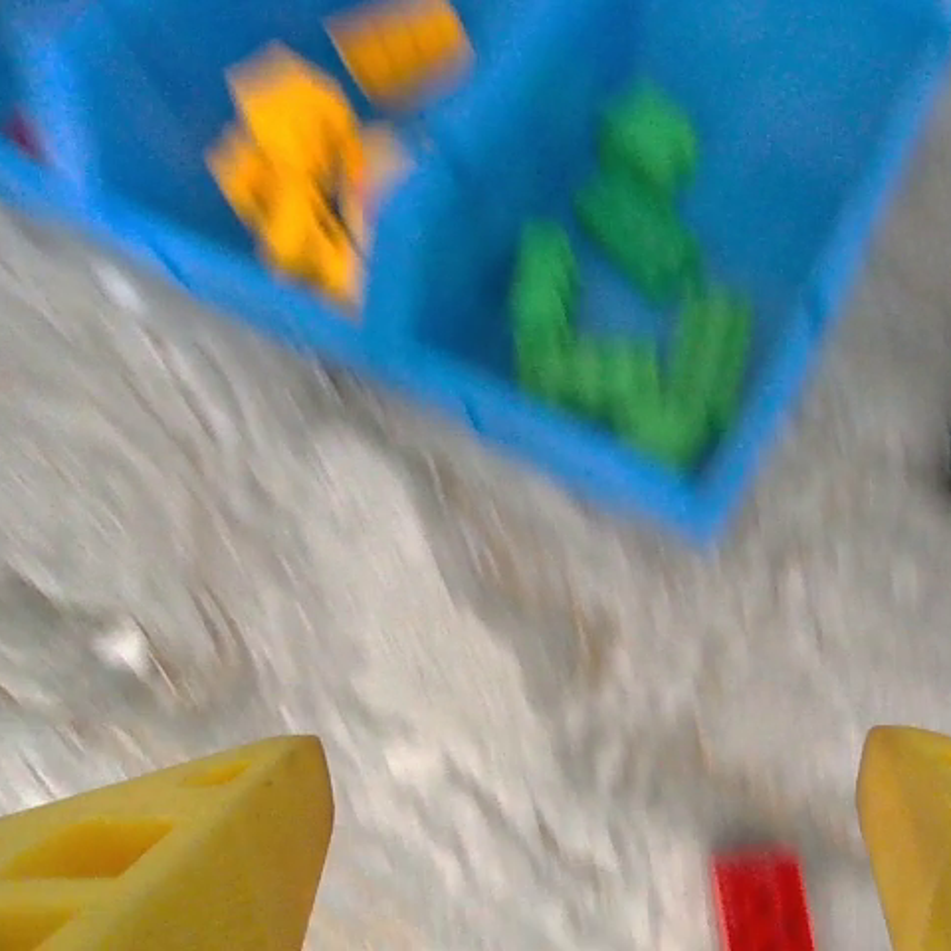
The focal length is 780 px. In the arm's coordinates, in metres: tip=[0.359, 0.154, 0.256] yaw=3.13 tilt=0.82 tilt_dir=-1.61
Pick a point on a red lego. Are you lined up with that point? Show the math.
Red lego: pixel (763, 910)
Spot straight below the gripper: (582, 779)
Error right in the image ≈ 0.066 m
Error up in the image ≈ -0.047 m
Image right, in the arm's axes = (cos(yaw), sin(yaw)) = (cos(3.13), sin(3.13)) = (-1.000, 0.012)
Image up, in the arm's axes = (-sin(yaw), cos(yaw)) = (-0.012, -1.000)
Move = error right × image right + error up × image up = 0.066 × (-1.000, 0.012) + (-0.047) × (-0.012, -1.000) = (-0.065, 0.048) m
Target = tip + move = (0.359, 0.154) + (-0.065, 0.048) = (0.294, 0.202) m
Distance to move = √((-0.065)² + 0.048²) = 0.081 m
Lined up (within 0.02 m)? 0.081 ≥ 0.02, so no
